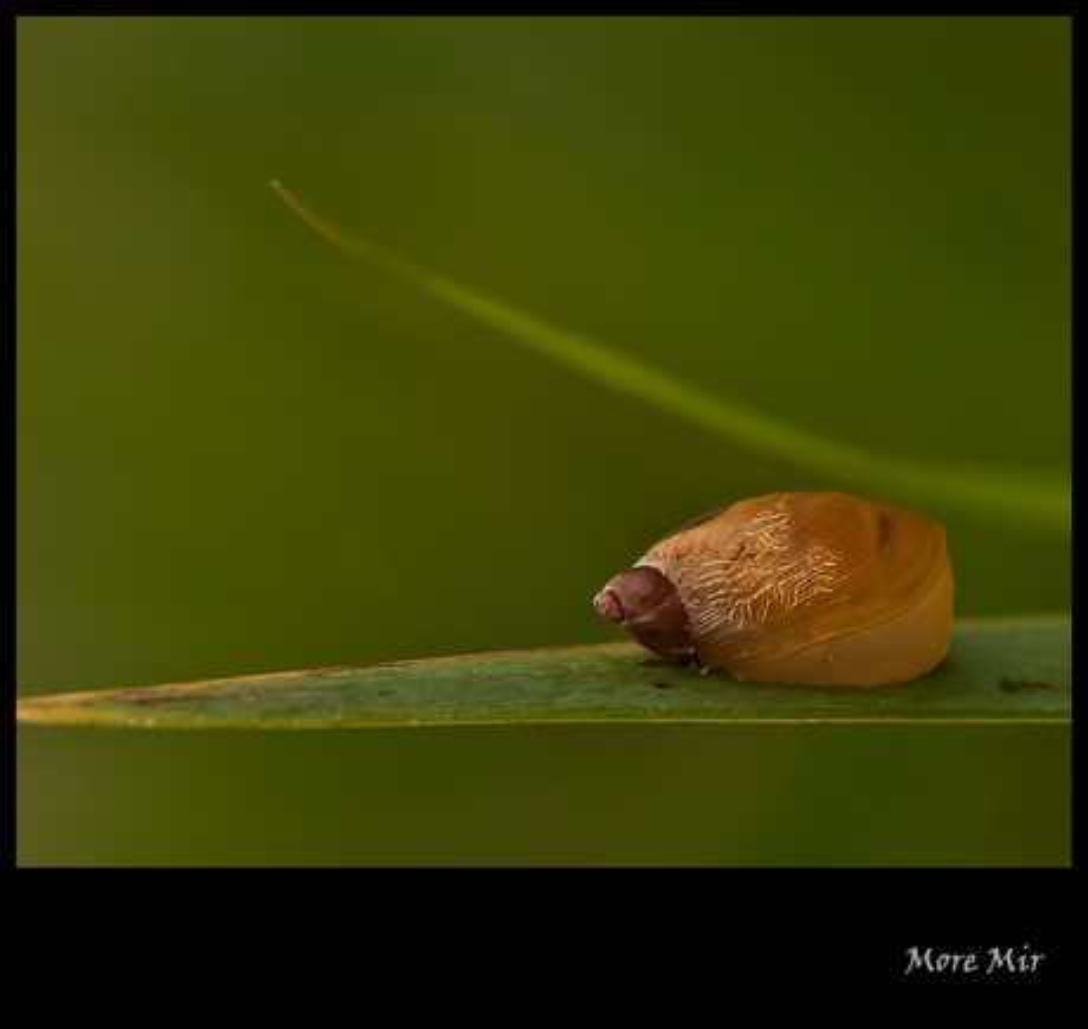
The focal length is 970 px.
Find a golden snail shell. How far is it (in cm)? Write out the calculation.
Location: (793, 592)
Edges: (594, 602), (954, 587)
Size in the image = sqrt((954 - 594)^2 + (602 - 587)^2) = 360 px
Real size ≈ 1.5 cm
Depth = focal length * real size / size in the image = 970 * 1.5 / 360 = 4.0 cm
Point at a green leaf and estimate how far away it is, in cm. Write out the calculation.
Location: (592, 687)
Edges: (17, 708), (1067, 672)
Size in the image = sqrt((1067 - 17)^2 + (708 - 672)^2) = 1051 px
Real size ≈ 3.7 cm
Depth = focal length * real size / size in the image = 970 * 3.7 / 1051 = 3.4 cm
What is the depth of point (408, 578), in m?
0.046
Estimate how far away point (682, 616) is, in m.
0.040
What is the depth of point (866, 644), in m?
0.039
